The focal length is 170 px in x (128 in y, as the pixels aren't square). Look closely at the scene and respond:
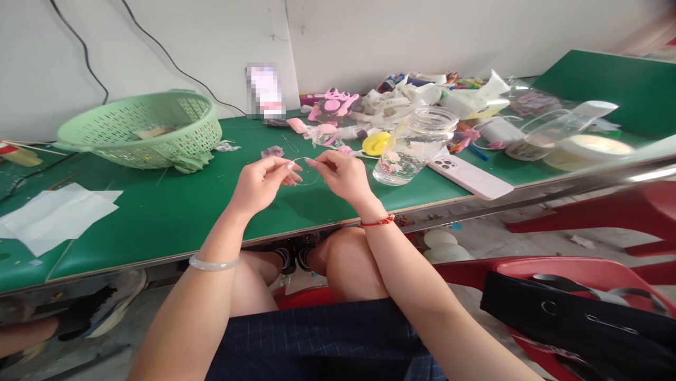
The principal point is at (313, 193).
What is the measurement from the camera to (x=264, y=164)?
0.232 metres

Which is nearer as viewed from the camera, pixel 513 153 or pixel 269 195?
pixel 269 195

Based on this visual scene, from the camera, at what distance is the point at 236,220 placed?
0.210 meters

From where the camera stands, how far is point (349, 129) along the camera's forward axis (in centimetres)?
44.1

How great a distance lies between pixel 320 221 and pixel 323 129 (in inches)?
13.55

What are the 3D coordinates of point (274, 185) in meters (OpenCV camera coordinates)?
(-0.054, -0.015, 0.232)

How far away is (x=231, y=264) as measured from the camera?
0.708 feet

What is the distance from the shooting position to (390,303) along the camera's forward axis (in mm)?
240

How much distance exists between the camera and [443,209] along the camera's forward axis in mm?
1153

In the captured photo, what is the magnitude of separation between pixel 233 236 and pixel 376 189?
0.303m

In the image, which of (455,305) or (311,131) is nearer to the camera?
(455,305)

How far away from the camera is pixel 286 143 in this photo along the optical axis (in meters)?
0.454

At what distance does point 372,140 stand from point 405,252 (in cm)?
29.2

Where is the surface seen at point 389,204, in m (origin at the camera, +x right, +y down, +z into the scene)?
(0.165, 0.032, 0.365)

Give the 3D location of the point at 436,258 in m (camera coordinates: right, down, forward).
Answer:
(0.570, 0.398, 0.777)

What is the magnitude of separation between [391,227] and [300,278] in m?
0.844

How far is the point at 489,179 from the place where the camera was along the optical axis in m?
0.340

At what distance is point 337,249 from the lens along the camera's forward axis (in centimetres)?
28.1

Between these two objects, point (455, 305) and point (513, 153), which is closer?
point (455, 305)

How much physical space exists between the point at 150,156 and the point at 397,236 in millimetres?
504

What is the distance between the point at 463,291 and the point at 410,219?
50.1 cm
